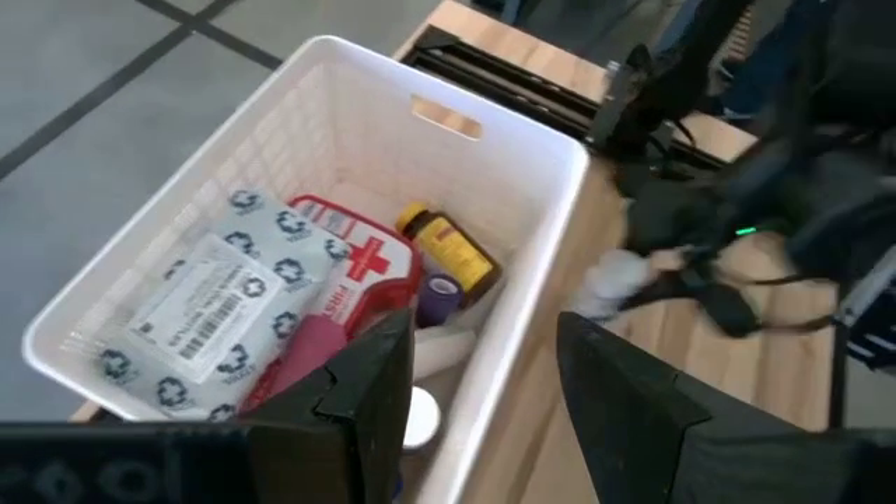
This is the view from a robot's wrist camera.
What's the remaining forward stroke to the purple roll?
Estimated 334mm.
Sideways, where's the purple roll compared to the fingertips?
That's 23mm to the left.
